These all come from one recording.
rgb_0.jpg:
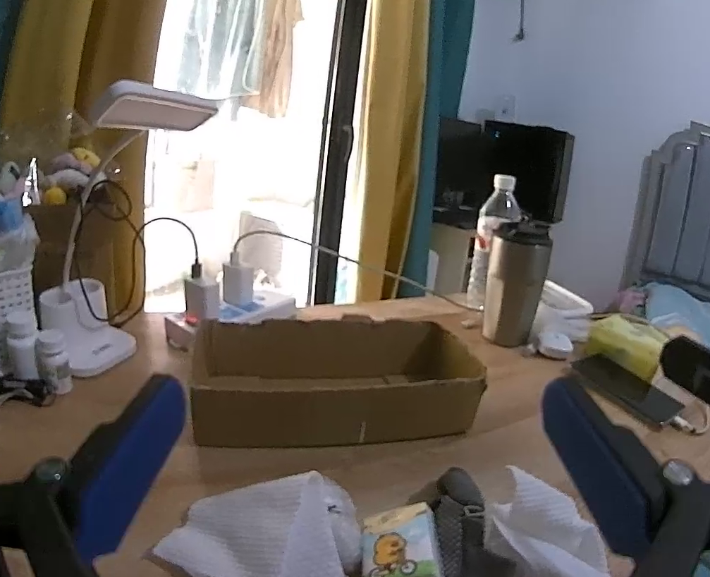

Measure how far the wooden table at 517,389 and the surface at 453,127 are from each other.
153.7 centimeters
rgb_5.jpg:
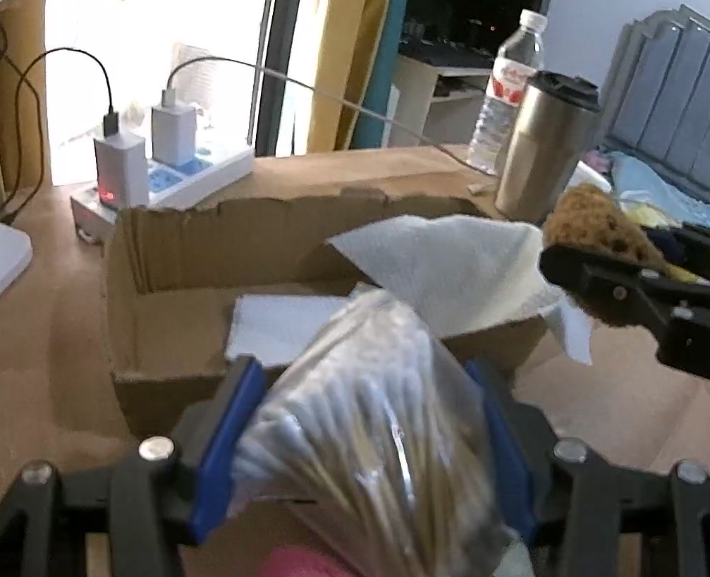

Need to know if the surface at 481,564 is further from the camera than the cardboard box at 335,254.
No
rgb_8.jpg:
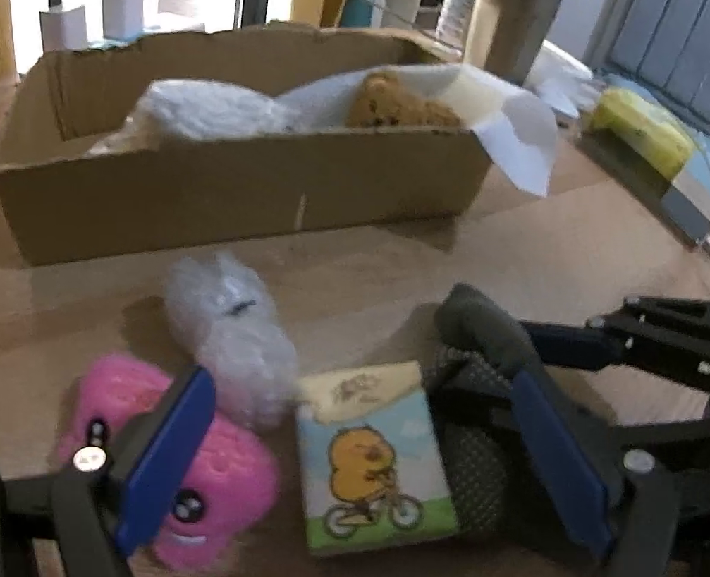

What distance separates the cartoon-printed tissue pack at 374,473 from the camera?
12.6 centimeters
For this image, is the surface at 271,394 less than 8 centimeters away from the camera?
No
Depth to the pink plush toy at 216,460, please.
11.7 centimeters
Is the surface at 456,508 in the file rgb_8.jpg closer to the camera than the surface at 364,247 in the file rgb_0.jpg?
Yes
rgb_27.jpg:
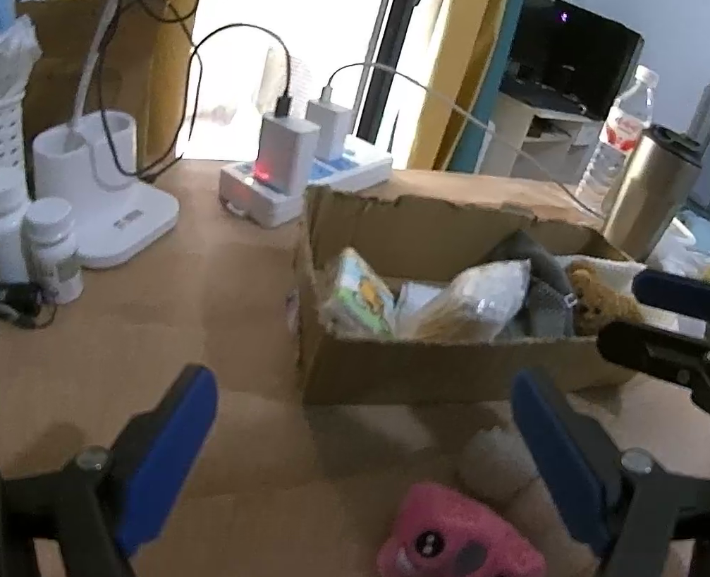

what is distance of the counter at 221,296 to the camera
27.3 centimeters
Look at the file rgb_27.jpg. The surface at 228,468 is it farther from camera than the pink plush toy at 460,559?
Yes
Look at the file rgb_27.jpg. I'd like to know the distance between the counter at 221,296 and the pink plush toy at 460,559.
20.9 centimeters
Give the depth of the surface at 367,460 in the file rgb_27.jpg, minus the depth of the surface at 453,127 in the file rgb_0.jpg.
-154.7 centimeters
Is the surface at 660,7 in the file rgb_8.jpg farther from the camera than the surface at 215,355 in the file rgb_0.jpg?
Yes
